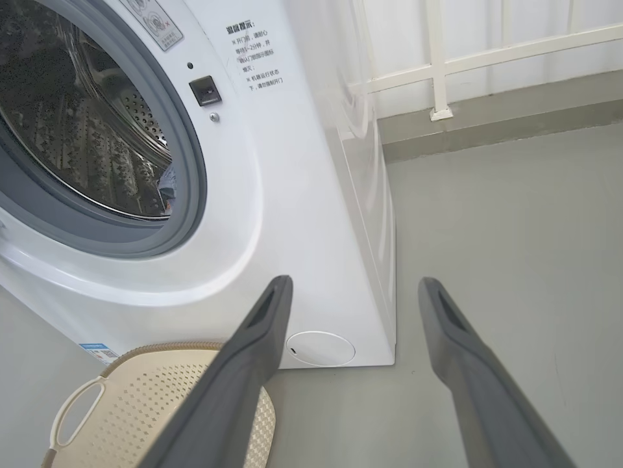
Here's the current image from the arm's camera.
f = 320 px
The spot at pixel 500,49 closer than 80 inches to the lens? True or false? True
Could you check which is nearer to the camera, the spot at pixel 530,192 or the spot at pixel 92,259? When the spot at pixel 530,192 and the spot at pixel 92,259 are compared by distance to the camera, the closer is the spot at pixel 92,259.
What's the depth to the spot at pixel 193,34? The distance between the lens and the spot at pixel 193,34 is 9.8 inches.
